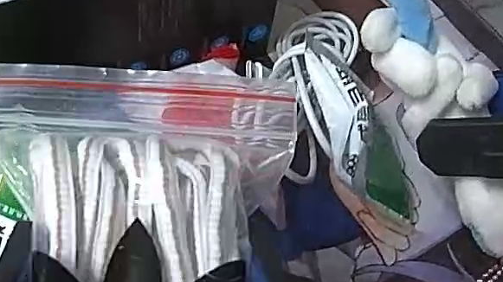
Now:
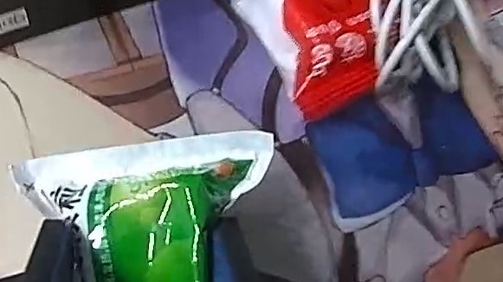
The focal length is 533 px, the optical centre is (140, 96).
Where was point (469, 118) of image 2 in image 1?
[335, 200]
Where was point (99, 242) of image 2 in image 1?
out of view
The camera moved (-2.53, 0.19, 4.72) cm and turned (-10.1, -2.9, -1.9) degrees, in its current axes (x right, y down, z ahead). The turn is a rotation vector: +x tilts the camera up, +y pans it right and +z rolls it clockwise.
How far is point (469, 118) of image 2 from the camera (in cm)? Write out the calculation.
Match in image 1: (335, 200)
Lens distortion: too large to triangulate
Estimated depth ≈ 16.5 cm
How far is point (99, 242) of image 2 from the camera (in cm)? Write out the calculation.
Match in image 1: out of view, so can't triangulate
Estimated depth ≈ 11.2 cm
